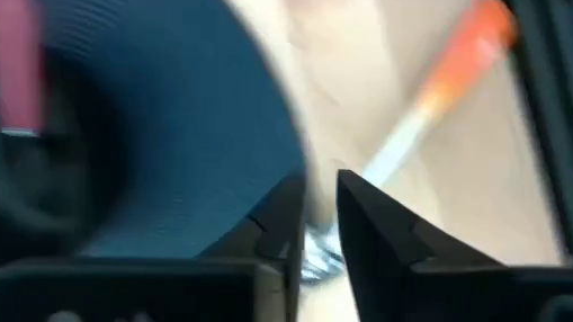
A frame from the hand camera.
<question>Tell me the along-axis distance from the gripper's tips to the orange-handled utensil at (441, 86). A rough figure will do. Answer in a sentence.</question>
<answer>Measured along the approach axis, the fingertips are short of the orange-handled utensil at (441, 86) by 10 cm.</answer>
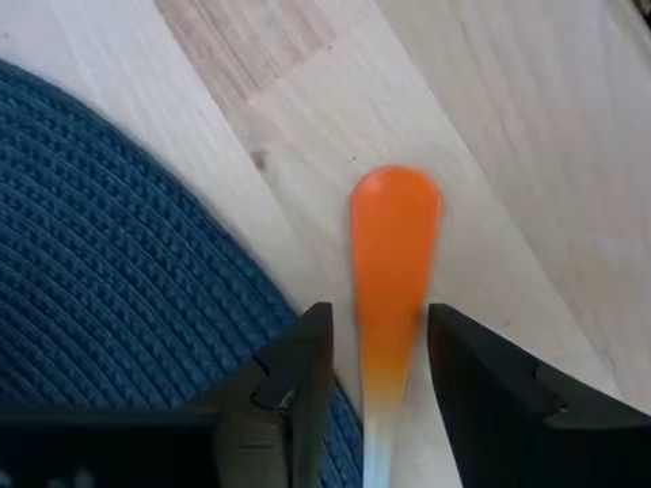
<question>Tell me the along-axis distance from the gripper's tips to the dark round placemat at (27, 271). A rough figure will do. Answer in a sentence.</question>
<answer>Measured along the approach axis, the fingertips are short of the dark round placemat at (27, 271) by 2 cm.</answer>
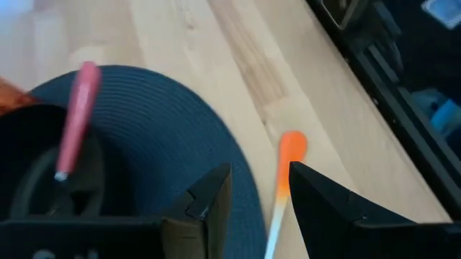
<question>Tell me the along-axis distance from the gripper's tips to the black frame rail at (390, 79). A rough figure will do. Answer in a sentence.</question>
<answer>Measured along the approach axis, the fingertips are short of the black frame rail at (390, 79) by 12 cm.</answer>
